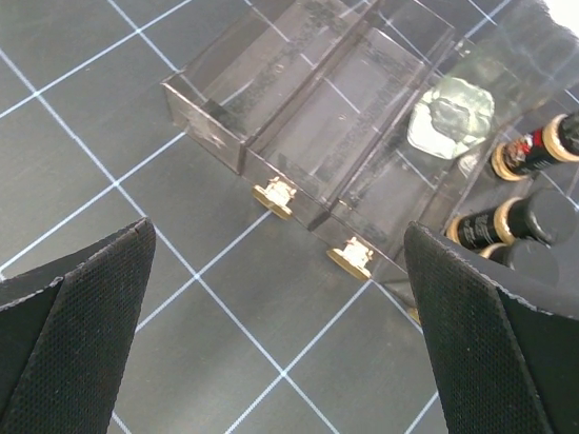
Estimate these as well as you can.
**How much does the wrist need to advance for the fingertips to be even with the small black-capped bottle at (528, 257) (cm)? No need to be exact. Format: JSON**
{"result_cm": 5}

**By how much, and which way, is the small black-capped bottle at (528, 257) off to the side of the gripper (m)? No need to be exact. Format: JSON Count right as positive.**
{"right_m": 0.16}

